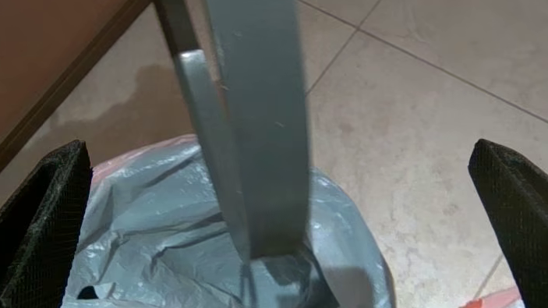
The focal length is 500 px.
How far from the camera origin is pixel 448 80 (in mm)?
641

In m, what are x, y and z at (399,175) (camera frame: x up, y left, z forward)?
(-0.026, -0.146, 0.597)

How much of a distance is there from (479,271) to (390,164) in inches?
6.01

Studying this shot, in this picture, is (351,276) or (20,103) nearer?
(351,276)

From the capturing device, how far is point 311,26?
714 millimetres

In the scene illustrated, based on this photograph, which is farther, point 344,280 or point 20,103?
point 20,103

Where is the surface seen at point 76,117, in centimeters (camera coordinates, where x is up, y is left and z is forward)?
(5.5, 29.5, 72.3)

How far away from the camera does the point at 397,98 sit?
64.1 cm

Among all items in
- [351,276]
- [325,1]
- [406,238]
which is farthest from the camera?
[325,1]

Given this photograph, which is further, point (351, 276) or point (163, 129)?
point (163, 129)

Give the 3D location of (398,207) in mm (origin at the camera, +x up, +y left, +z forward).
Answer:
(-62, -142, 580)

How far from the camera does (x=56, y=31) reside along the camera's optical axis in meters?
0.691

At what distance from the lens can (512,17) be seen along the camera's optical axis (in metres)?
0.665

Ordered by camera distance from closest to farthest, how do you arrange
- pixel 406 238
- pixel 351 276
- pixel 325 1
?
pixel 351 276 < pixel 406 238 < pixel 325 1

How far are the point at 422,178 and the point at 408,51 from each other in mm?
179

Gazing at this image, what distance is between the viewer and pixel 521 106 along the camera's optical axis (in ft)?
2.006

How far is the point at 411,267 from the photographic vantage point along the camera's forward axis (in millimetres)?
550

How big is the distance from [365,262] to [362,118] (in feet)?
1.165

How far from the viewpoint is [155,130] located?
2.279 ft

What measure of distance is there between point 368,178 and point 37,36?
0.480 m

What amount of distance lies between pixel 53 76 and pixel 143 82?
0.133 m

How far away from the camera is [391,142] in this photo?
2.020 feet

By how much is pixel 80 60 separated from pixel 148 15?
0.128 meters
